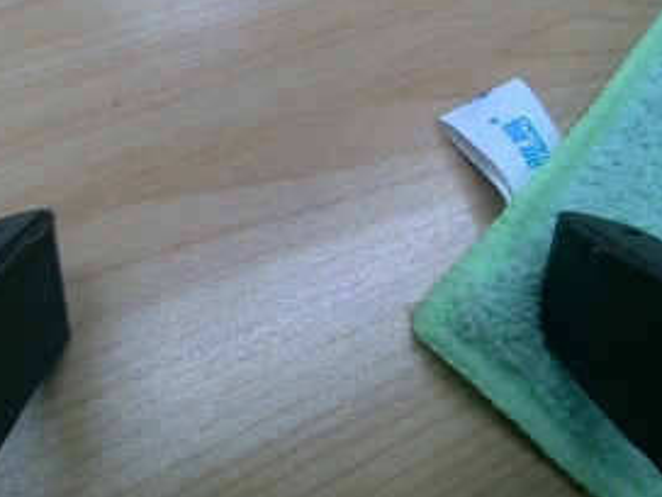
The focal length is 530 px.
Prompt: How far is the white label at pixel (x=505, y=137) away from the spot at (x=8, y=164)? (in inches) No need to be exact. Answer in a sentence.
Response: The white label at pixel (x=505, y=137) and the spot at (x=8, y=164) sit about 4 in from each other.

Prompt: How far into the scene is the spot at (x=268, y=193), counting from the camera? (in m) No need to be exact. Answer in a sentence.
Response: Measured from the camera, the spot at (x=268, y=193) is 0.11 m away.

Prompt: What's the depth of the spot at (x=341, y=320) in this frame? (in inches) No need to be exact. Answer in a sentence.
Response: The range from the camera to the spot at (x=341, y=320) is 4 in.

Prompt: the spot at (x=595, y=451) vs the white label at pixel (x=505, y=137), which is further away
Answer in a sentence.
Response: Seen from the camera, of the spot at (x=595, y=451) and the white label at pixel (x=505, y=137) the further one is the white label at pixel (x=505, y=137).

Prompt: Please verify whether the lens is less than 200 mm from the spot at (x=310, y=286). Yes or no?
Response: Yes.

